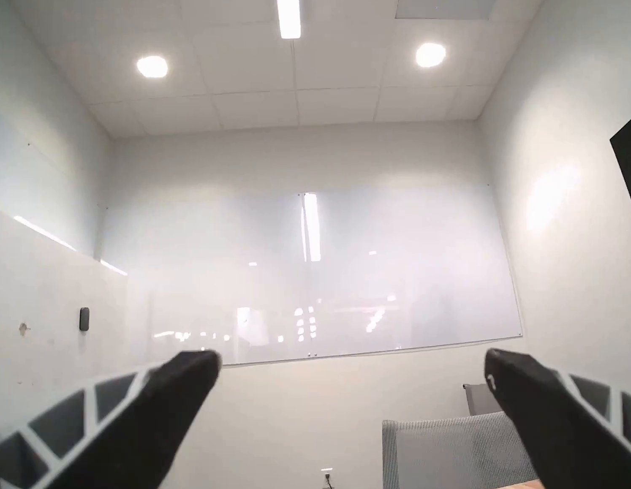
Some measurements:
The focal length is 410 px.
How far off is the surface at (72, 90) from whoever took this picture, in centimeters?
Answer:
274.3 centimeters.
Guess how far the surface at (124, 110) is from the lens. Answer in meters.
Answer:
3.034 meters.
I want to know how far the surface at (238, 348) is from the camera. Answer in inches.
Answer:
109.4 inches.
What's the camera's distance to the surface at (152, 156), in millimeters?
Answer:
3319 millimeters.
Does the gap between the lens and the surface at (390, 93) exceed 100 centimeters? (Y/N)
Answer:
Y.
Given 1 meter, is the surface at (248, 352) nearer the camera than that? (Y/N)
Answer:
N.
